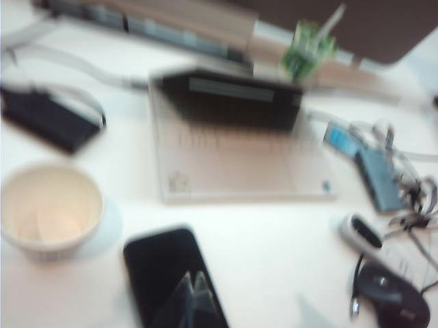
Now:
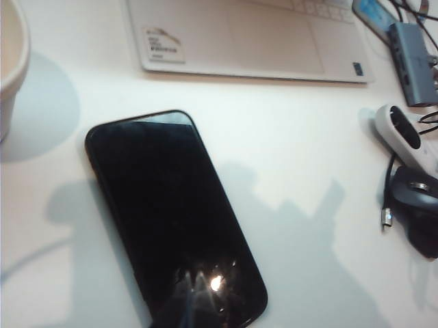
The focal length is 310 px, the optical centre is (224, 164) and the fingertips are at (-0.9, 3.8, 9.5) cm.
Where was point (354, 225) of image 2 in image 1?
[324, 313]
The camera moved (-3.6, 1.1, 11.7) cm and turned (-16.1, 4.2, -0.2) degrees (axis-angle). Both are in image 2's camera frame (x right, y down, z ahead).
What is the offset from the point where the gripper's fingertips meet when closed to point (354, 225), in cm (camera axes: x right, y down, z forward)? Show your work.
In image 1: (324, 313)
Lens distortion: small
Without the rotation = (324, 313) rotated by (16.1, -4.2, 0.2) degrees = (292, 215)
Shift in x = 292 - 354 = -62 px
Pixels from centre = 292 - 224 = 68 px
Depth = (focal length * move right - pixels from centre * move ahead) / shift = (310 * (-3.6) - 68 * 11.7) / (-62) = (-1116 - 795.6) / (-62) = -1911.6 / (-62) = 30.8 cm
Right of the camera = (x - centre x) * depth / focal length = (354 - 224) * 30.8 / 310 = 12.9 cm
Down from the camera = (y - centre y) * depth / focal length = (225 - 164) * 30.8 / 310 = 6.1 cm
Offset = (right, down, depth) - fingertips = (12.9, 6.1, 30.8) - (-0.9, 3.8, 9.5) = (13.8, 2.3, 21.3) cm
Would closing now pinch that exact spot? no
